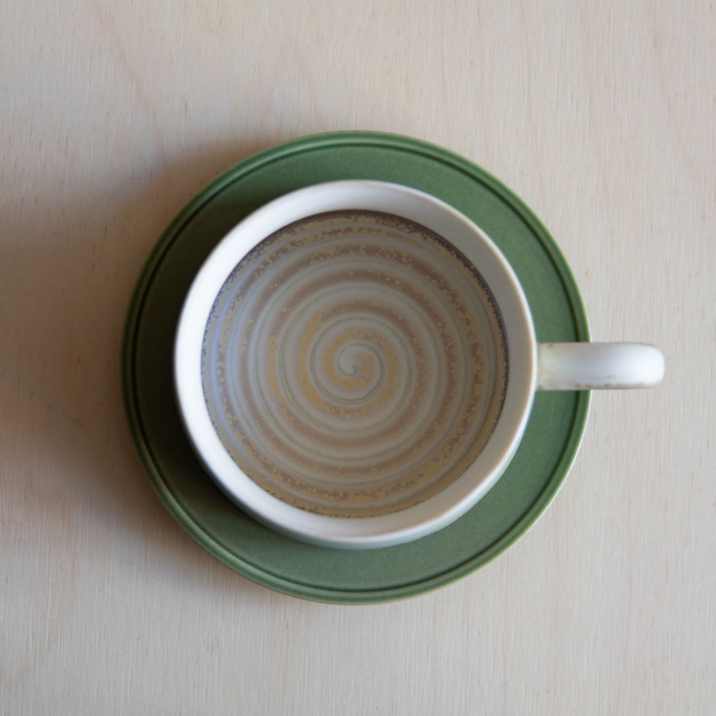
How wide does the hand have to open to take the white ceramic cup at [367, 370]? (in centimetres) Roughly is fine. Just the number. 10
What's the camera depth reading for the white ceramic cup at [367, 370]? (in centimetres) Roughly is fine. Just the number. 29
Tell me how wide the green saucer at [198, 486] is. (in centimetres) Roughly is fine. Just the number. 12
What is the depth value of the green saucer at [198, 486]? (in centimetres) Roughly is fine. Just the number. 27
